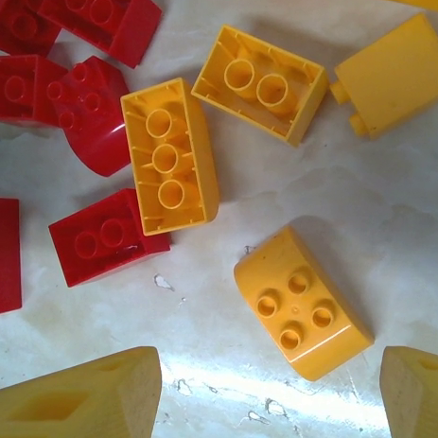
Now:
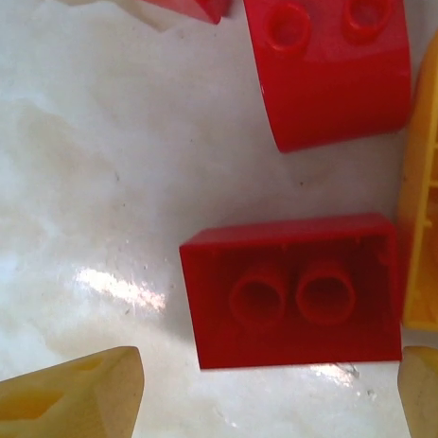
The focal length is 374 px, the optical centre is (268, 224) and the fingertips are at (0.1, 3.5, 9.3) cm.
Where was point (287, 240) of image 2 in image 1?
[93, 210]
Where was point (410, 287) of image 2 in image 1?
[141, 215]
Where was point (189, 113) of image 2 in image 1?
[66, 170]
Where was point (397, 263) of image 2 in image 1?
[134, 206]
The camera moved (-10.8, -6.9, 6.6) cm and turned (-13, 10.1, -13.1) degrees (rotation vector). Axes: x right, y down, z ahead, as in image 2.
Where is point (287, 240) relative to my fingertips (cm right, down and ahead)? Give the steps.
Match in image 1: (93, 210)
Lens distortion: small
Without the rotation = (93, 210) rotated by (13, -10.1, 13.1) degrees = (13, 62)
Disparity in x = 13 - 287 = -274 px
Pixels from centre = 13 - 268 = -255 px
Depth = (focal length × move right - pixels from centre × move ahead) / disparity = (374 × (-10.8) - (-255) × 6.6) / (-274) = (-4039.2 - (-1683)) / (-274) = -2356.2 / (-274) = 8.6 cm
Right of the camera = (x - centre x) × depth / focal length = (287 - 268) × 8.6 / 374 = 0.4 cm
Down from the camera = (y - centre y) × depth / focal length = (240 - 224) × 8.6 / 374 = 0.4 cm
From the fingertips = (right, down, depth) - fingertips = (0.4, 0.4, 8.6) - (0.1, 3.5, 9.3) = (0.3, -3.1, -0.7) cm
Would closing now pinch that exact spot? no
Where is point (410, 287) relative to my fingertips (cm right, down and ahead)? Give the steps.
Match in image 1: (141, 215)
Lens distortion: small
Without the rotation = (141, 215) rotated by (13, -10.1, 13.1) degrees = (71, 83)
Disparity in x = 71 - 410 = -339 px
Pixels from centre = 71 - 268 = -197 px
Depth = (focal length × move right - pixels from centre × move ahead) / disparity = (374 × (-10.8) - (-197) × 6.6) / (-339) = (-4039.2 - (-1300.2)) / (-339) = -2739 / (-339) = 8.1 cm
Right of the camera = (x - centre x) × depth / focal length = (410 - 268) × 8.1 / 374 = 3.1 cm
Down from the camera = (y - centre y) × depth / focal length = (287 - 224) × 8.1 / 374 = 1.4 cm
From the fingertips = (right, down, depth) - fingertips = (3.1, 1.4, 8.1) - (0.1, 3.5, 9.3) = (3.0, -2.1, -1.2) cm
Would closing now pinch that exact spot? no
